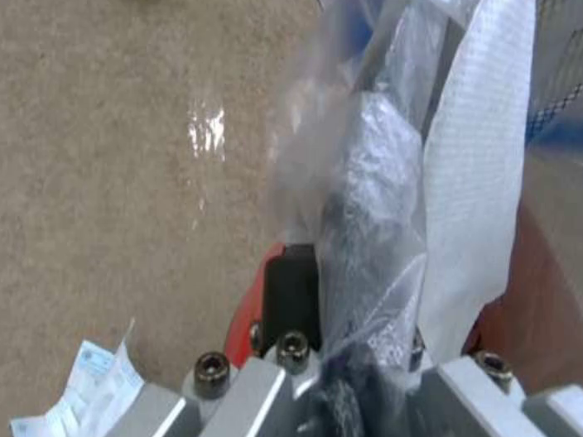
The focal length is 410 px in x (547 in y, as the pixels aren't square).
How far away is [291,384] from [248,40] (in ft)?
1.661

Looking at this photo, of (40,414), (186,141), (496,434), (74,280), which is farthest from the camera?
(186,141)

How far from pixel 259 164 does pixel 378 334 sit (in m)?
0.401

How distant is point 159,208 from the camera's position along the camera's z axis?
437mm

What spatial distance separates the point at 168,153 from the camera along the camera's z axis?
46.3 centimetres

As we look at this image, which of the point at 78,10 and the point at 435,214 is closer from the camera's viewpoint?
the point at 435,214

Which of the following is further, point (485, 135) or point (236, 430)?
point (485, 135)

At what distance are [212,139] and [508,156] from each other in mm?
396

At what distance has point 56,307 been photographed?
0.379m

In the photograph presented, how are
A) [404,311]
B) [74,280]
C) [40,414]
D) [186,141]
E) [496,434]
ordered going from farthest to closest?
[186,141], [74,280], [40,414], [404,311], [496,434]

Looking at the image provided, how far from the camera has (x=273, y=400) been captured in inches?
3.00

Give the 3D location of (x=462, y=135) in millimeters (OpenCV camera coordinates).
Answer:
(44, -16, 105)

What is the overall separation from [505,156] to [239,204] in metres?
0.359

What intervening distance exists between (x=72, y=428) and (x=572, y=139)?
1.276 ft

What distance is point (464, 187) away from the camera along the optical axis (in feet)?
0.370

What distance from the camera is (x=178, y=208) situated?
442 millimetres

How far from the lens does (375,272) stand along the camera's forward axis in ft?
0.310

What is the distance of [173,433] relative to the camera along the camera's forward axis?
0.073 metres

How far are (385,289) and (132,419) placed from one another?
5.7 cm

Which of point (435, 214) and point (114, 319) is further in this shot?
point (114, 319)

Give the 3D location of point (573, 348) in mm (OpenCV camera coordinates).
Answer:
(149, 51, 211)

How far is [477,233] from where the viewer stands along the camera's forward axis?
0.126m

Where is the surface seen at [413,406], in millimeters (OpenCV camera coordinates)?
(28, 32, 90)
